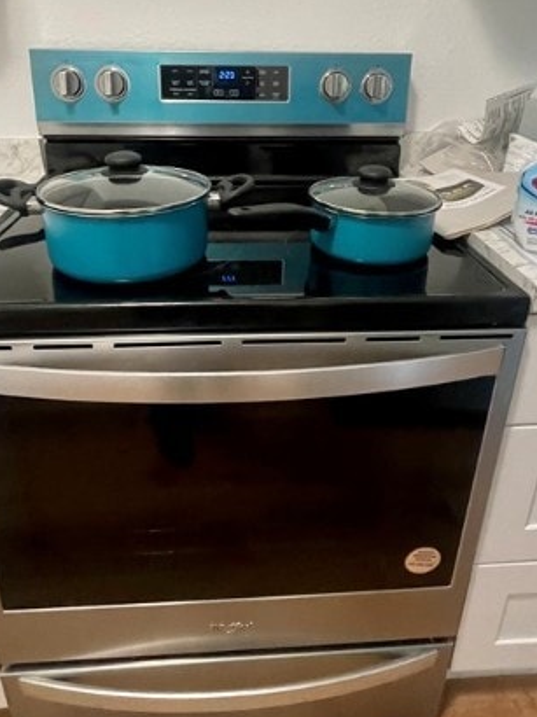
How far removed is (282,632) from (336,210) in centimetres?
70

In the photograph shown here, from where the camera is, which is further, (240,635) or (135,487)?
(240,635)

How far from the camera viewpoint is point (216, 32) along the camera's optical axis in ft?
3.40

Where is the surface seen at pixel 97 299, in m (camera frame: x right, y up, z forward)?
(-0.22, 0.08, 0.68)

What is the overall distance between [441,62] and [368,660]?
1.17 m

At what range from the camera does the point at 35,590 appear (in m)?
0.92

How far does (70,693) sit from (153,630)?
175mm

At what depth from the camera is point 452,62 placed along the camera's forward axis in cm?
111

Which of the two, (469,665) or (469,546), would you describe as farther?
(469,665)

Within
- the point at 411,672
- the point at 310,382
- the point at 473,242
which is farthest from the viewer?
the point at 411,672

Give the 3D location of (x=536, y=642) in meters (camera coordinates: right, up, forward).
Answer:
(0.49, -0.50, 1.13)

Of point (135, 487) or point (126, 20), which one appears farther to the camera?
point (126, 20)

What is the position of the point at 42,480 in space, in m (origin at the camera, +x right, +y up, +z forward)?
(-0.32, -0.16, 0.81)

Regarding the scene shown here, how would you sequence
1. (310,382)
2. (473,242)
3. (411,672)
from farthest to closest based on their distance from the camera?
(411,672) > (473,242) > (310,382)

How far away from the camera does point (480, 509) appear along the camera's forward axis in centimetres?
92

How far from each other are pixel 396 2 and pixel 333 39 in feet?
0.49

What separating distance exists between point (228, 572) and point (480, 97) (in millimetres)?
1088

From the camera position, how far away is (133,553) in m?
0.90

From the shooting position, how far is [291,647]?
1049 millimetres

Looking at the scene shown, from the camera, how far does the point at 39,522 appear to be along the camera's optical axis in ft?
2.79

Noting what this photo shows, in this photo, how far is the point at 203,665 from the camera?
103cm

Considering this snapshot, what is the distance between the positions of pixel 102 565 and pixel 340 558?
0.37 metres

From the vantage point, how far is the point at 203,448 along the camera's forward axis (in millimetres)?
798
